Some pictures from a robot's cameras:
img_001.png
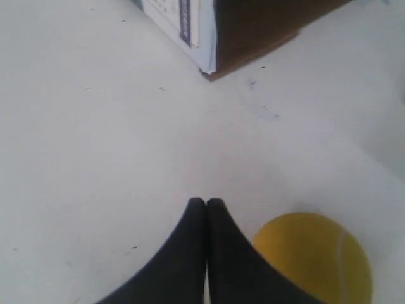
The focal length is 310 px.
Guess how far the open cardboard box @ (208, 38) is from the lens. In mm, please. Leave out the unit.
209
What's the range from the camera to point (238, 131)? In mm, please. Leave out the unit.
229
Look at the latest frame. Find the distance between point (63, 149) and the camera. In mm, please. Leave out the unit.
211
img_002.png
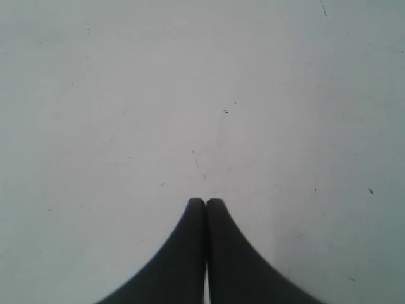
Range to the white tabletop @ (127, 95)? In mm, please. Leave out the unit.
337
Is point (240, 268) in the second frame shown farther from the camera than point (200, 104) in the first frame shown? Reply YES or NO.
NO
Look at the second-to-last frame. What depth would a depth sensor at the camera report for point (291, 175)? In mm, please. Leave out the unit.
213
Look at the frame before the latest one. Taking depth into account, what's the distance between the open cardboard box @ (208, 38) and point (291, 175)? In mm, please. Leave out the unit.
107
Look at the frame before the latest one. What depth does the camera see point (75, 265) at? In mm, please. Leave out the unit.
174
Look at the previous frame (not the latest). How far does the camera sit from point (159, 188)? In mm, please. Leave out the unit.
201
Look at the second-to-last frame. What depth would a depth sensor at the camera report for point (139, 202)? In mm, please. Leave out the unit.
195
